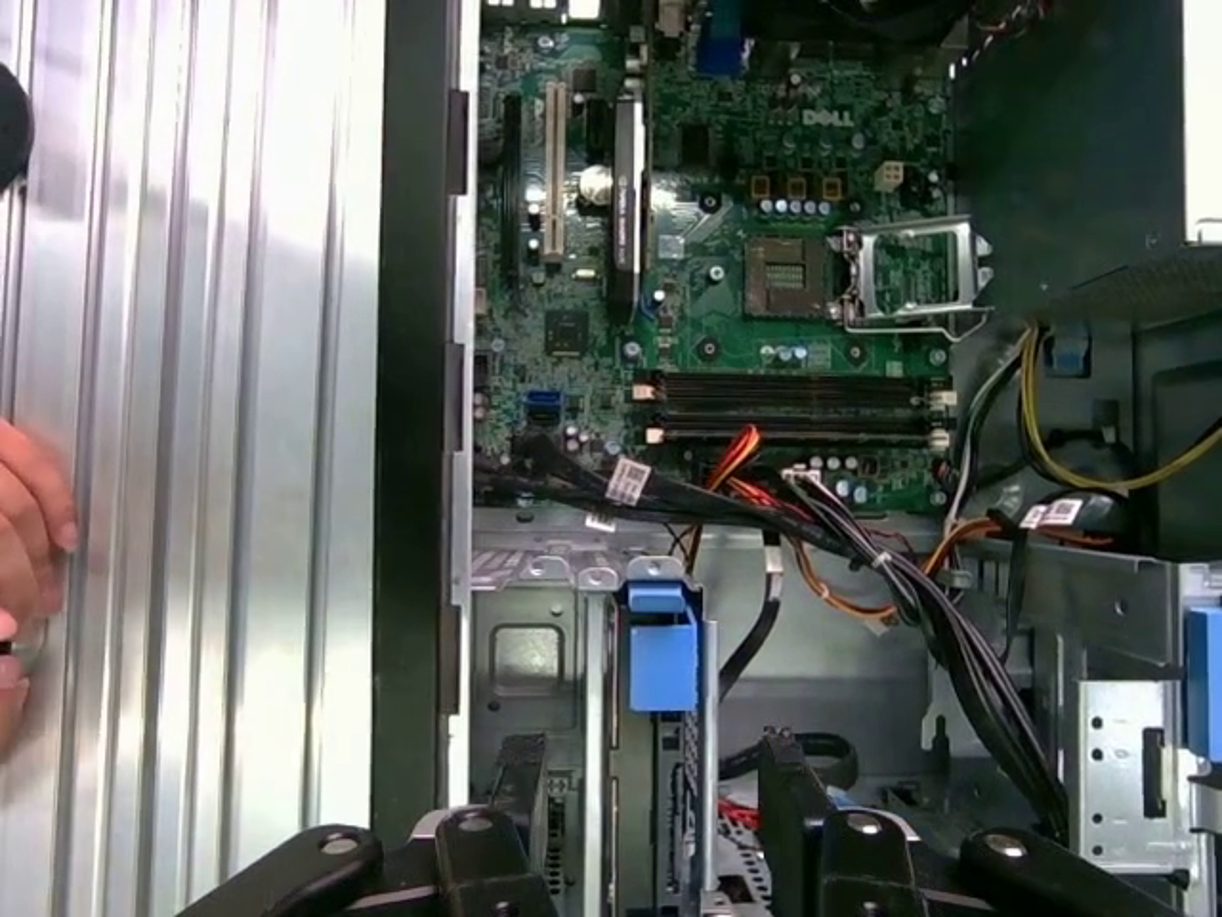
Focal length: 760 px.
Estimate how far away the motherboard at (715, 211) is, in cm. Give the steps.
True span ≈ 20.5 cm
Opposite edges: (705, 467), (722, 61)
Span in pixels = sqrt((722 - 705)^2 + (467 - 61)^2) = 406 px
Distance = focal length * true span / span in pixels = 760 * 20.5 / 406 = 38.4 cm
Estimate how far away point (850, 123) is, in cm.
38.4
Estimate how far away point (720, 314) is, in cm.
38.0
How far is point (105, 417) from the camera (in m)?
0.38
